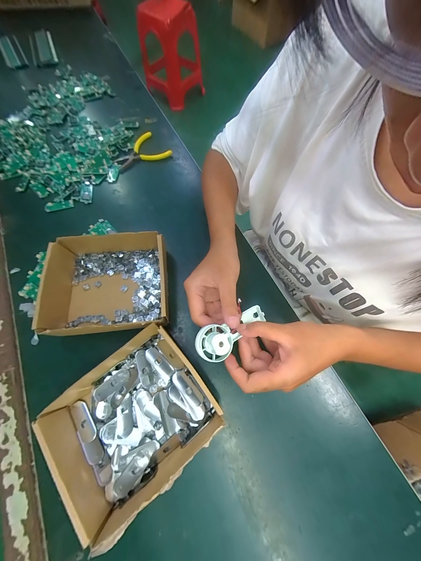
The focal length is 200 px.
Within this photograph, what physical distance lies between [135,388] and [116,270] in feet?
0.608

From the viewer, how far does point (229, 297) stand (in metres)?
0.235

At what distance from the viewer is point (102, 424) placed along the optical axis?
0.250 metres

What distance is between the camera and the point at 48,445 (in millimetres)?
208

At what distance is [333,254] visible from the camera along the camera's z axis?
24.6 cm

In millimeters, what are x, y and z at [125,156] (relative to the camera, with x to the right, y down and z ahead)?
(-186, -271, 432)

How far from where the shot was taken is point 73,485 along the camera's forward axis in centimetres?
20.7

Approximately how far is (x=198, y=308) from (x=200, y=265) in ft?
0.190

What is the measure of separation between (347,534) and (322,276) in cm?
29.8

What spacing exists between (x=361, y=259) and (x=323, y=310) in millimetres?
113

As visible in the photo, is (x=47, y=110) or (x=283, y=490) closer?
(x=283, y=490)

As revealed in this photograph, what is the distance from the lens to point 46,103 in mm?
478

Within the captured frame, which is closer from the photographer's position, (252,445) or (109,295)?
(252,445)

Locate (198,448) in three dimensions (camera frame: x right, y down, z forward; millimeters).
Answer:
(-13, 178, 210)

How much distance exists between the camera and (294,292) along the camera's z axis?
36.7 centimetres

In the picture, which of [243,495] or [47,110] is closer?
[243,495]

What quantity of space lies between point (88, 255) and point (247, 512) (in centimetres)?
41.3

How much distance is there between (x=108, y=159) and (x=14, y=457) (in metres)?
0.511

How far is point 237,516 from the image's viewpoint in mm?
230

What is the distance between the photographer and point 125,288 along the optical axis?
322 millimetres

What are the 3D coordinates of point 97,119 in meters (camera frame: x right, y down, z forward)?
(-0.271, -0.386, 0.472)
